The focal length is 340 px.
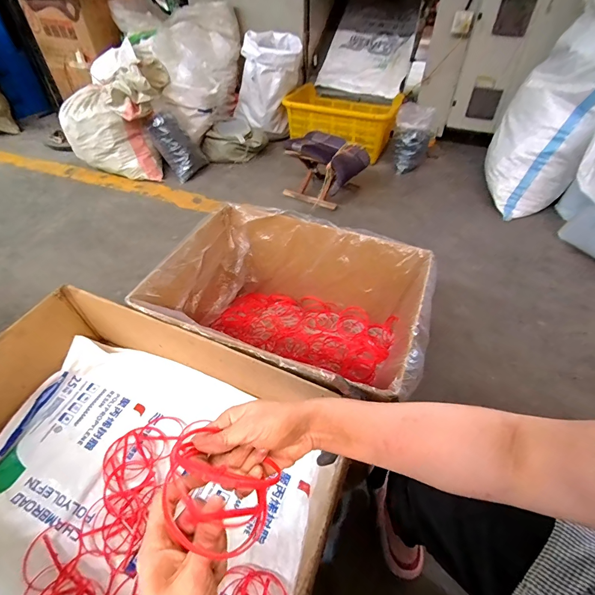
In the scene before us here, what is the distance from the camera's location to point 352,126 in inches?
68.27

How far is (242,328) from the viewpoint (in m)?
1.023

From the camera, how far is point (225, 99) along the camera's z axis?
200.8 cm

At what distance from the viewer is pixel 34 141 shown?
188.3cm

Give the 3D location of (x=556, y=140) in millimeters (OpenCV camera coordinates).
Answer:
(1064, -645, 1407)

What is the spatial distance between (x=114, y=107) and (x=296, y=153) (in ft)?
2.691

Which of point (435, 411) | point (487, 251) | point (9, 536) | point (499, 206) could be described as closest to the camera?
point (435, 411)

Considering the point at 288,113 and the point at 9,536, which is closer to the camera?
the point at 9,536

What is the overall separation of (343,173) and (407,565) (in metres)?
1.286

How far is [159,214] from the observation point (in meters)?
1.478

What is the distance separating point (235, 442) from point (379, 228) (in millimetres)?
1410

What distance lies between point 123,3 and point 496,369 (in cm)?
237.5

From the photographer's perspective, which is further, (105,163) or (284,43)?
(284,43)

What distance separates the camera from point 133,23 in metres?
1.748

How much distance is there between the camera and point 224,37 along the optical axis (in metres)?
1.888

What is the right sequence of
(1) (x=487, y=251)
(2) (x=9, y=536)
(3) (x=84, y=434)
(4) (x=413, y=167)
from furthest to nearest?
(4) (x=413, y=167), (1) (x=487, y=251), (3) (x=84, y=434), (2) (x=9, y=536)

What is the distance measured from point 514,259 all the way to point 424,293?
2.555ft

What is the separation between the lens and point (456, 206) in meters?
1.542

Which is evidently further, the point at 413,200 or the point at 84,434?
the point at 413,200

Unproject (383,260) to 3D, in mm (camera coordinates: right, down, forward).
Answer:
(222, -97, 888)

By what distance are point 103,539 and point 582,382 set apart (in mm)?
1202

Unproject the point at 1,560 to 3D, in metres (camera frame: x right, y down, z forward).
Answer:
(-0.476, 0.424, 0.555)

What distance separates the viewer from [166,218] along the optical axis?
146.4cm
